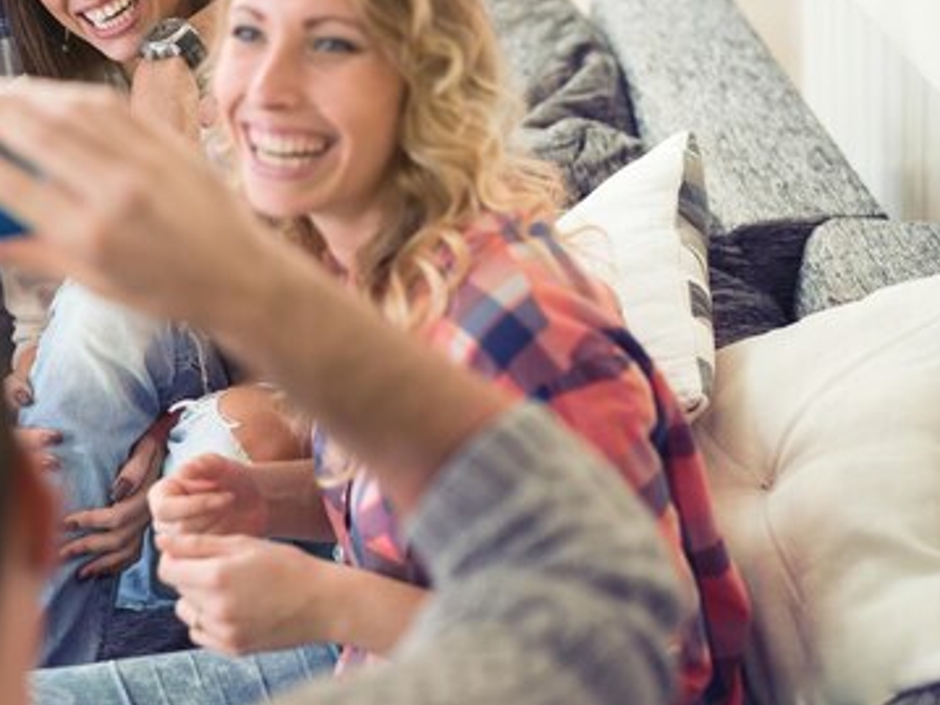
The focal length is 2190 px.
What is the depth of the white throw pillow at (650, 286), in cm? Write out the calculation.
Edges: (566, 211), (706, 409)
Real size ≈ 22.1 cm
Apparent size = √((706 − 566)² + (409 − 211)²) = 242 px
Distance = focal length × real size / apparent size = 2190 × 22.1 / 242 = 200.0 cm
